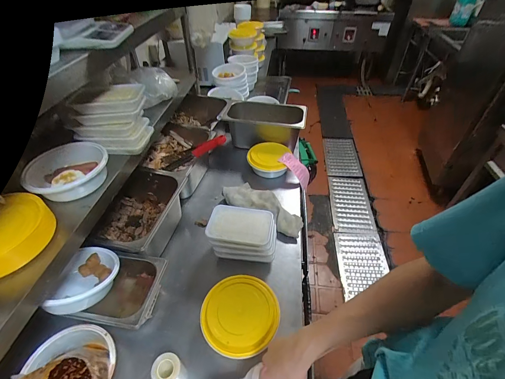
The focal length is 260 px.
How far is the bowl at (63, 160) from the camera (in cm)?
59.1
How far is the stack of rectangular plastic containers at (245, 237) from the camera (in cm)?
72.5
